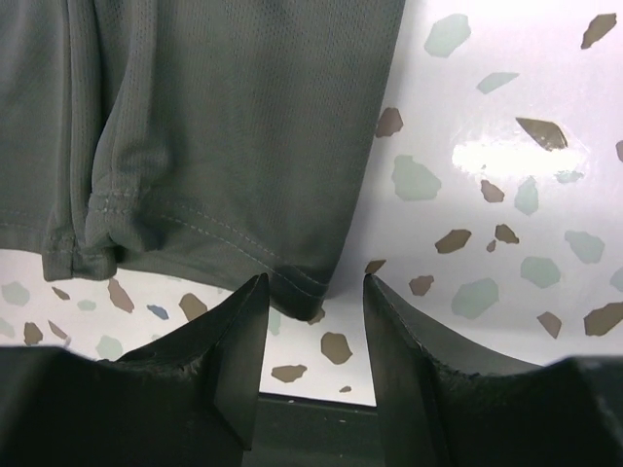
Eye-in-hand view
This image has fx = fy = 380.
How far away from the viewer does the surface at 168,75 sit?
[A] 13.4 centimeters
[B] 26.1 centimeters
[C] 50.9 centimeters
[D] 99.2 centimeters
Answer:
A
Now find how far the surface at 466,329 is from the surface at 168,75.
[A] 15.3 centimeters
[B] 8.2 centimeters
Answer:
A
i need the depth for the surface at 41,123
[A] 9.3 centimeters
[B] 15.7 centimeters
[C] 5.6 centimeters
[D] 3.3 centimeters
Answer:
B
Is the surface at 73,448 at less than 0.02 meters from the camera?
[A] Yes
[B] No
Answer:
B
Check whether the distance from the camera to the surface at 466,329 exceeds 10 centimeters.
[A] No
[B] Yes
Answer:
B
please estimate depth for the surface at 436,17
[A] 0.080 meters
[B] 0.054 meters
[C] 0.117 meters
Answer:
C
